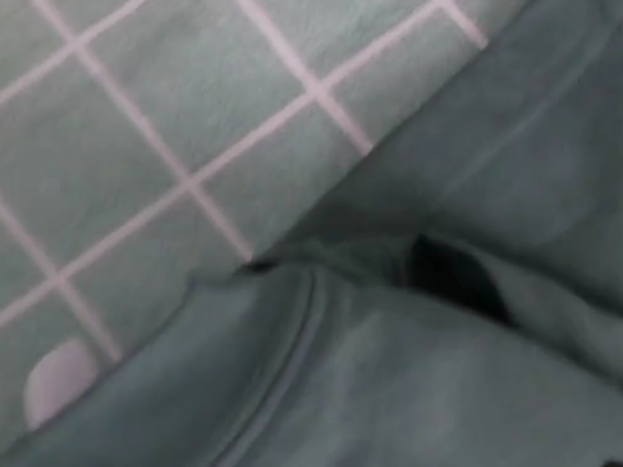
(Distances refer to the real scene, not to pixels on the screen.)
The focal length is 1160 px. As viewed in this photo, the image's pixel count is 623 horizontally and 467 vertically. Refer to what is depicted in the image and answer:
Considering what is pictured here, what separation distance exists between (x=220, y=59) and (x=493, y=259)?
8.6 centimetres

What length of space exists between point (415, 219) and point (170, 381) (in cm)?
9.3

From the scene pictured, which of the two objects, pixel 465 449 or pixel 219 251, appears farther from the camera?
pixel 219 251

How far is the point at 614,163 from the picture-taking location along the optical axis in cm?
27.3

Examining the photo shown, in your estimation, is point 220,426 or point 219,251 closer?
point 220,426

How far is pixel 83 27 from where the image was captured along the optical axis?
292 mm

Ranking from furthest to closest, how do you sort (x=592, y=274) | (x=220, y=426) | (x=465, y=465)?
(x=592, y=274), (x=465, y=465), (x=220, y=426)

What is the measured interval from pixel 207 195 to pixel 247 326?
0.254 feet

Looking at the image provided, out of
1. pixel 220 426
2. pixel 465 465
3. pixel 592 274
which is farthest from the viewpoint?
pixel 592 274

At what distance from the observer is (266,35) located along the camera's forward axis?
0.946 ft

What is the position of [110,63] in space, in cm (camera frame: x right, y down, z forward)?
(-5.0, -4.2, 28.9)

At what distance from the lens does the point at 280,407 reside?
20.3 cm

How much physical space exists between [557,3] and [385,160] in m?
0.057

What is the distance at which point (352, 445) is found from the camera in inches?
8.16

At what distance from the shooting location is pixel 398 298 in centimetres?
22.5

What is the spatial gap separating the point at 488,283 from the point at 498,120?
44 millimetres

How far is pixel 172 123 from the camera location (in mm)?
284

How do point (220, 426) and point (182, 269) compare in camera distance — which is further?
point (182, 269)

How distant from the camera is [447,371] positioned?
0.720 ft

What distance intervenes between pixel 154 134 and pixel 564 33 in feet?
0.337

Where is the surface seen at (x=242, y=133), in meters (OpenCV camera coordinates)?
(-0.017, -0.024, 0.283)

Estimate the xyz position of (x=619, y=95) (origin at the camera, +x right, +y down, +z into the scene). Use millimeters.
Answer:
(73, -33, 276)

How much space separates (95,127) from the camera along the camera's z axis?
0.285 m
